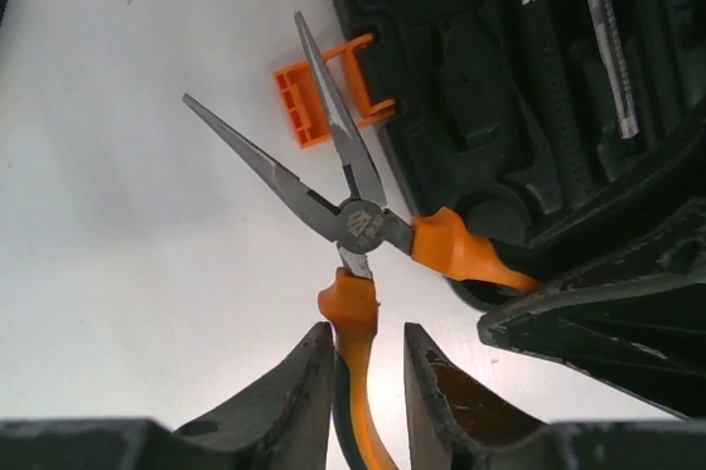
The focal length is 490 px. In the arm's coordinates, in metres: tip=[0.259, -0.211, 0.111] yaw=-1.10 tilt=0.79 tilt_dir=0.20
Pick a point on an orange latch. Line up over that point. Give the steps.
Orange latch: pixel (293, 80)
Spot straight below the gripper: (367, 336)
Error right in the picture ~ -0.010 m
Error up in the picture ~ 0.098 m
Picture right, in the arm's axes = (cos(yaw), sin(yaw)) = (cos(-1.10), sin(-1.10)) = (0.454, -0.891)
Picture up, in the arm's axes = (-sin(yaw), cos(yaw)) = (0.891, 0.454)
Move = error right * picture right + error up * picture up = -0.010 * (0.454, -0.891) + 0.098 * (0.891, 0.454) = (0.083, 0.053) m
New position = tip + move = (0.259, -0.211) + (0.083, 0.053) = (0.342, -0.158) m
Length of the move = sqrt(0.083**2 + 0.053**2) = 0.098 m
Lined up already (within 0.02 m)? 0.098 >= 0.02, so no
